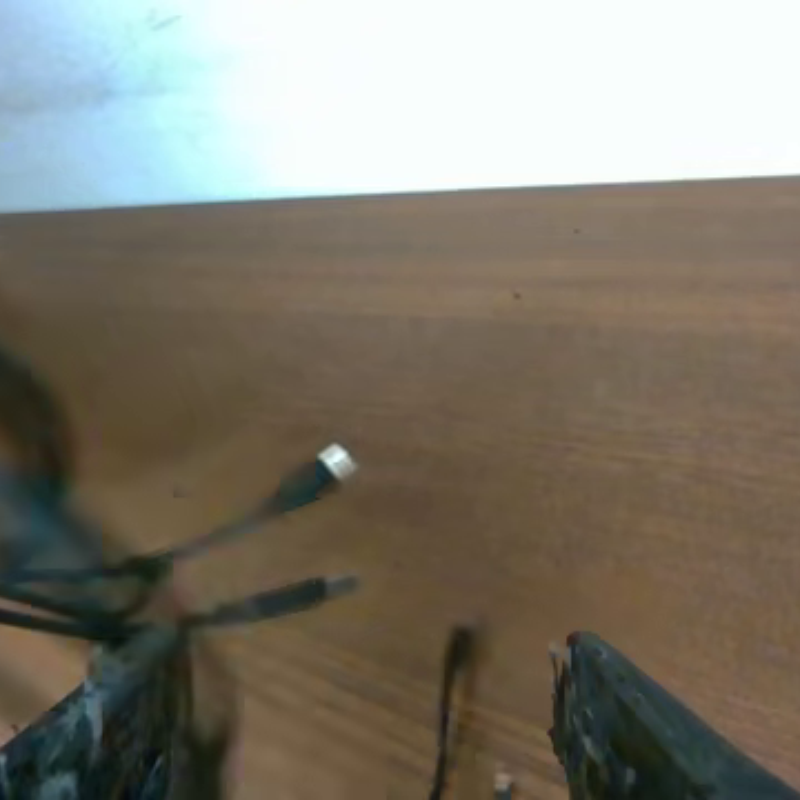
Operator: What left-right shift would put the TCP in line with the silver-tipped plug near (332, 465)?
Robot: Left by 3.1 centimeters.
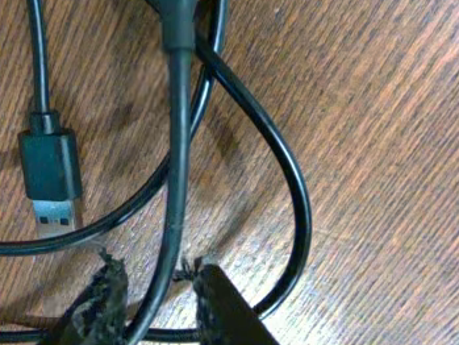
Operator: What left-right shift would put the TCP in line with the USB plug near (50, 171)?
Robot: Left by 2.8 centimeters.
